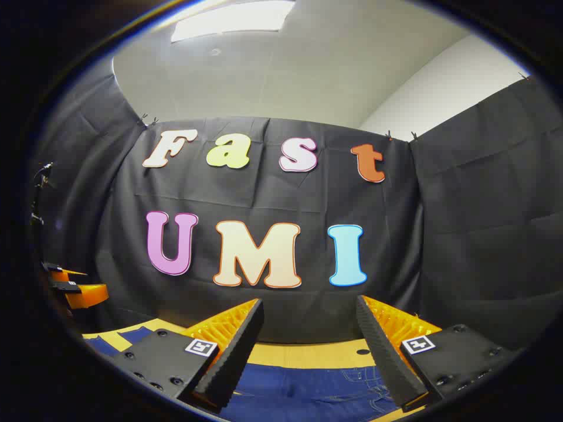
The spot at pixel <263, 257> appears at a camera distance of 67.6 centimetres.
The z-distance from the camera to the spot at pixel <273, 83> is 145.3 centimetres.
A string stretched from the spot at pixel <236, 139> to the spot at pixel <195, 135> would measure 23.5 centimetres.
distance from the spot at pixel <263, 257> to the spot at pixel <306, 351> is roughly 49.4 centimetres
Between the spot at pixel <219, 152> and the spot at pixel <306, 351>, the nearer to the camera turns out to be the spot at pixel <306, 351>.
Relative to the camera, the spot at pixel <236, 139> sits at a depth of 84.5 centimetres.
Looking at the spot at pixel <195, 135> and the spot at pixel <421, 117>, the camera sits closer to the spot at pixel <195, 135>.
